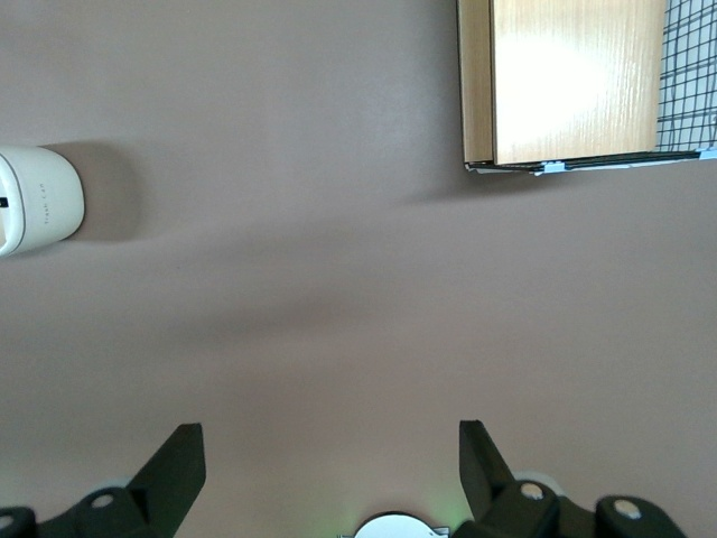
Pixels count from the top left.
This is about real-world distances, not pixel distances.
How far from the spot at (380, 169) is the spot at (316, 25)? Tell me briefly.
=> Close to 19.5 centimetres.
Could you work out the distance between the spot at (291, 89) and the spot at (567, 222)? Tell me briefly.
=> About 41.1 centimetres, straight-line.
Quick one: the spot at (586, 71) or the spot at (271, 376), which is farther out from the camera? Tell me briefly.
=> The spot at (271, 376), I'd say.
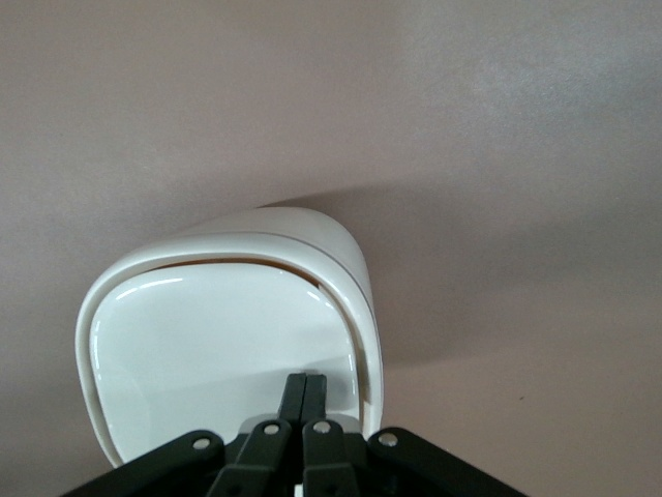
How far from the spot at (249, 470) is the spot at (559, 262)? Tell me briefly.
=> Close to 26.4 centimetres.
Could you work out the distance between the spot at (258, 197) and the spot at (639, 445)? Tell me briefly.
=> About 34.8 centimetres, straight-line.
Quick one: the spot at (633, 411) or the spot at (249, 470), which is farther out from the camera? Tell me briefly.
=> The spot at (633, 411), I'd say.
